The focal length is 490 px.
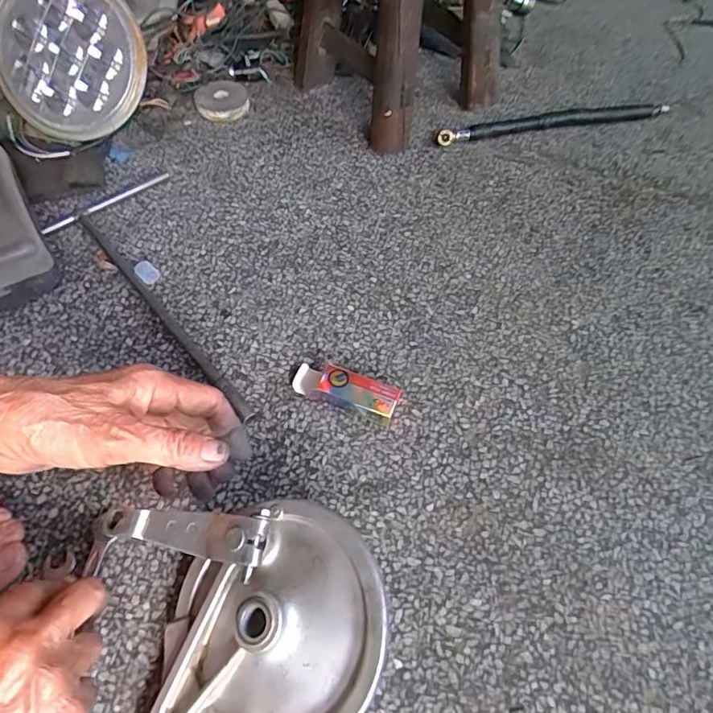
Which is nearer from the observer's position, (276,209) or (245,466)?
(245,466)

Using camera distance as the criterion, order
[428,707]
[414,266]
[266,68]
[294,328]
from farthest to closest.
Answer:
[266,68] > [414,266] > [294,328] > [428,707]

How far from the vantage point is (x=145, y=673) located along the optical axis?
299 mm

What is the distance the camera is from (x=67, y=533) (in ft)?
1.12

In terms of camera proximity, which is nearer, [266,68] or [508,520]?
[508,520]

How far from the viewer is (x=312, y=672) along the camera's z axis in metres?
0.26

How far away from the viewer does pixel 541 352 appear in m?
0.45

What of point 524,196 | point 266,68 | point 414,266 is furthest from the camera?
point 266,68

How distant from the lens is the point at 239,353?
42.3 centimetres

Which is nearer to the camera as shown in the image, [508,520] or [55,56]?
[508,520]

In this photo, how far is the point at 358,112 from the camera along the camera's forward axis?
624 millimetres

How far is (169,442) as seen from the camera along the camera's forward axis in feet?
0.87

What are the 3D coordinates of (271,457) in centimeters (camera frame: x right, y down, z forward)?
(-6.5, 7.7, 37.5)

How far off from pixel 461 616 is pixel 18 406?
289mm

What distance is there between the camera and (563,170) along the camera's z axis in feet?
1.96

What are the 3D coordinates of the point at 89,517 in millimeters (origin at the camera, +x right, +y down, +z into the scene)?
(-188, 113, 346)

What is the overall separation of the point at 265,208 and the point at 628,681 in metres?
0.49

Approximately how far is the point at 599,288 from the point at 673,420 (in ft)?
0.48

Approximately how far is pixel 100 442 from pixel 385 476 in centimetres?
20.2

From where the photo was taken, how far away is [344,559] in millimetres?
281

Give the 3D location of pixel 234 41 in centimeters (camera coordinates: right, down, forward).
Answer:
(-15.6, -40.4, 63.2)

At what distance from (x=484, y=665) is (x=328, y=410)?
8.00 inches

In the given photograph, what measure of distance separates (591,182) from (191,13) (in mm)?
550
